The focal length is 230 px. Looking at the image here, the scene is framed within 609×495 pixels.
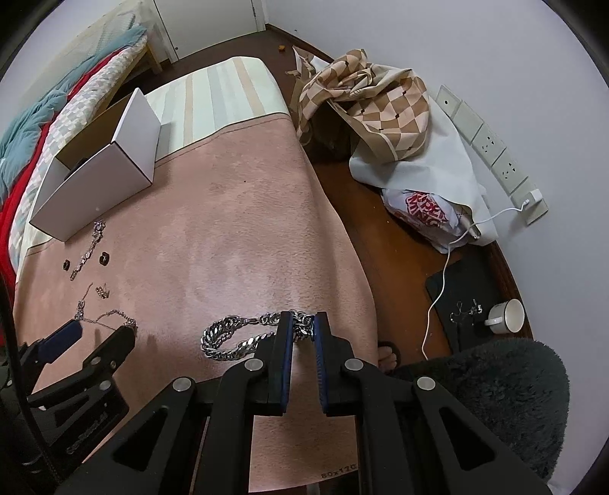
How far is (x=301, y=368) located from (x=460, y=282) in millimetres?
603

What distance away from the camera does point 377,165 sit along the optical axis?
1.888 ft

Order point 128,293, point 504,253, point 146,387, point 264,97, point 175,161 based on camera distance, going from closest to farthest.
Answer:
point 146,387, point 128,293, point 175,161, point 264,97, point 504,253

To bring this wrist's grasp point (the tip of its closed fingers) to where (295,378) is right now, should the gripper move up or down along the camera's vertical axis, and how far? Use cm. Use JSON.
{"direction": "down", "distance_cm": 3.8}

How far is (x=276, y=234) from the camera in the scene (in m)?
0.17

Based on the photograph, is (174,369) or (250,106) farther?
(250,106)

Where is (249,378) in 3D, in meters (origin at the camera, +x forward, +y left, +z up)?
(0.071, 0.018, -0.041)

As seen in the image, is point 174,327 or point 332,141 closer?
point 174,327

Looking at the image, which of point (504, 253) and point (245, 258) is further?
point (504, 253)

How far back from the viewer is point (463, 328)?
509mm

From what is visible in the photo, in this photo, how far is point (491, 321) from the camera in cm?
46.3

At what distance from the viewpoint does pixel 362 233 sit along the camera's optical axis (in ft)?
2.10

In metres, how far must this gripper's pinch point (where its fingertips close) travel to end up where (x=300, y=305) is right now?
0.02

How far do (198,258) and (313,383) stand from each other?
120 millimetres

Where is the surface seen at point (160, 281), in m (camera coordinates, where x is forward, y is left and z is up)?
(0.162, 0.114, -0.018)

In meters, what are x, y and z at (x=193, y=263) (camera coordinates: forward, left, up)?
(0.165, 0.083, -0.004)

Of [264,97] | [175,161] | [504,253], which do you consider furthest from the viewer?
[504,253]

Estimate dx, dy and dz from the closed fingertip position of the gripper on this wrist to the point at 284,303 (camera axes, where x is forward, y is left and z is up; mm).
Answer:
(21, 13, 7)

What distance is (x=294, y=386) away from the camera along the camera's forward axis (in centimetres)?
13.1

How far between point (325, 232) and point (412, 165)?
0.47 m

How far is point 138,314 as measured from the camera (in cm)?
15.4

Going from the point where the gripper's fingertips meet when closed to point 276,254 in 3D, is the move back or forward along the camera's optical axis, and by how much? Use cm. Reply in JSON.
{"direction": "forward", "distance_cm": 3.3}

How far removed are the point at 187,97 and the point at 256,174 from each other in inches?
8.60

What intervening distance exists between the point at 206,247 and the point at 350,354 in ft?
0.43

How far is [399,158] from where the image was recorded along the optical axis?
20.25 inches

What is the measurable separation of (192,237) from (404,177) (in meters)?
0.53

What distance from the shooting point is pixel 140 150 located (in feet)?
0.58
